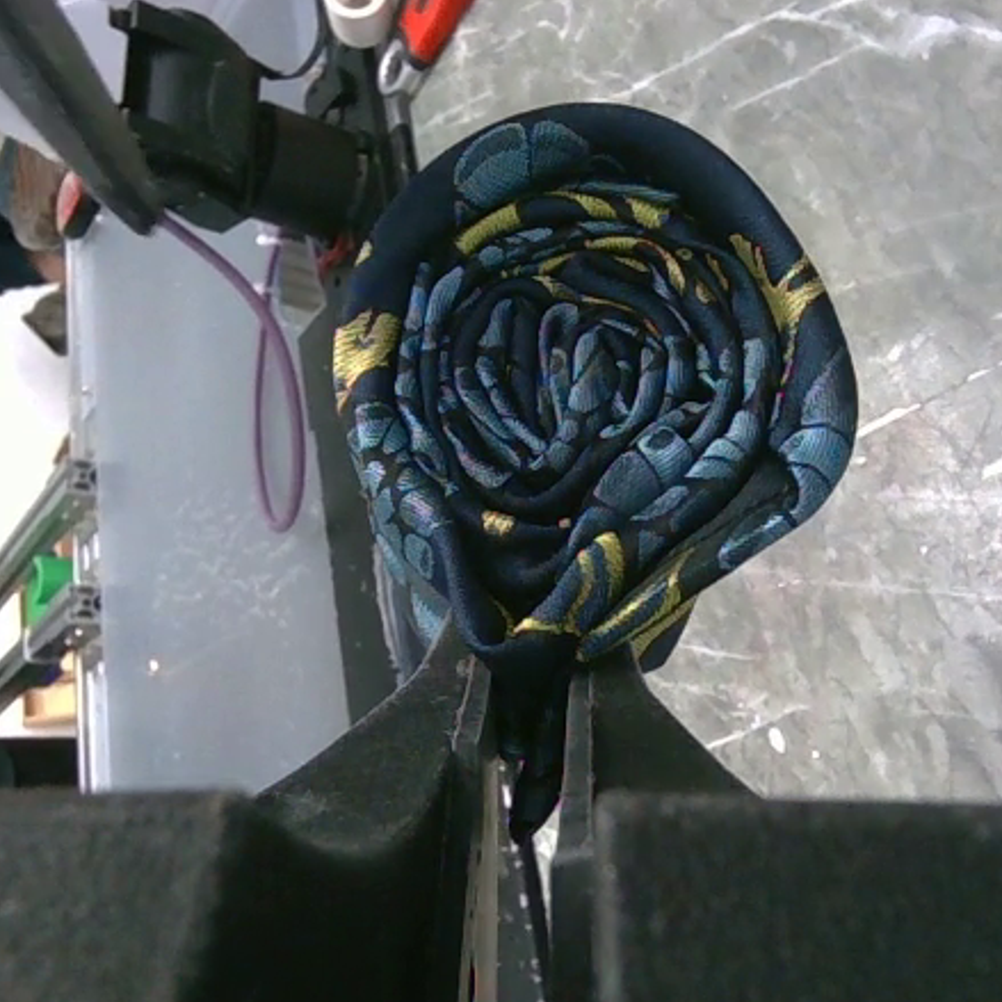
Find the true width of the fabric at (596, 370). Use centimetres.

6.4

Distance from camera: which is greater, the fabric at (596, 370) or the small roll at (368, 21)?

small roll

